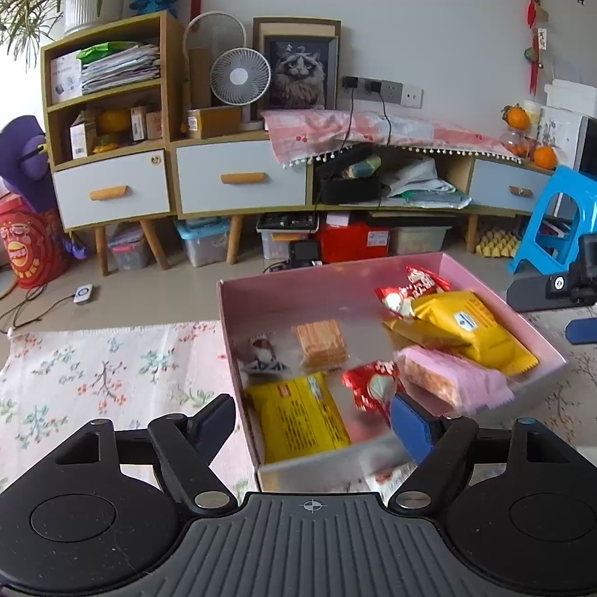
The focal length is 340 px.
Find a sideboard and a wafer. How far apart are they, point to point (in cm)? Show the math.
Sideboard: at (240, 179), depth ≈ 86.3 cm
Wafer: at (320, 342), depth ≈ 27.1 cm
Difference in the image plane ≈ 44.3 cm
Depth difference = 86.3 - 27.1 = 59.2 cm
Distance = sqrt(difference in the image plane^2 + depth difference^2) = sqrt(44.3^2 + 59.2^2) = 73.9 cm
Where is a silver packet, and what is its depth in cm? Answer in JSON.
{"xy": [263, 356], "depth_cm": 25.7}
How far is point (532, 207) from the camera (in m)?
1.08
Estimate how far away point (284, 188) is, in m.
0.92
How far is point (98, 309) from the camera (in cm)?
85.0
